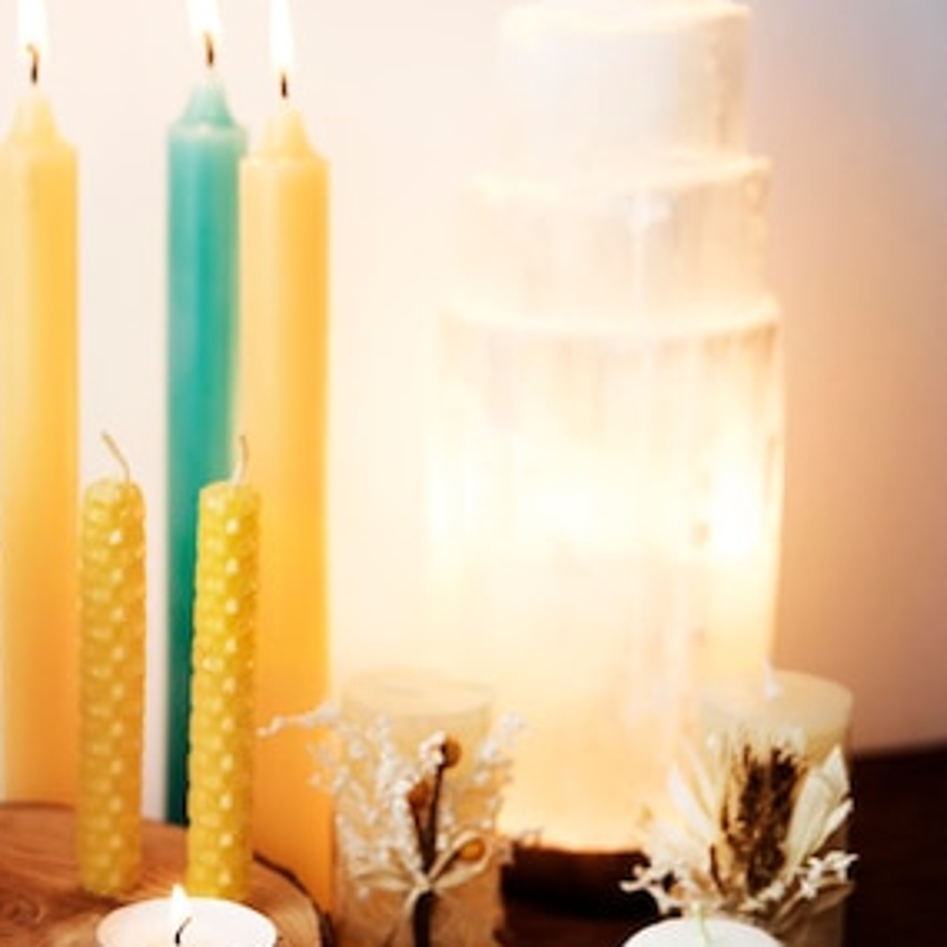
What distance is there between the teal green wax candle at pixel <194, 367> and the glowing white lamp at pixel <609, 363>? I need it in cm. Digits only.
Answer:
10.3
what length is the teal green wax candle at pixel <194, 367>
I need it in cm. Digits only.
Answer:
19.4
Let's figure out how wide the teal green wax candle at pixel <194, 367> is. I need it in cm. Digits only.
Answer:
1.6
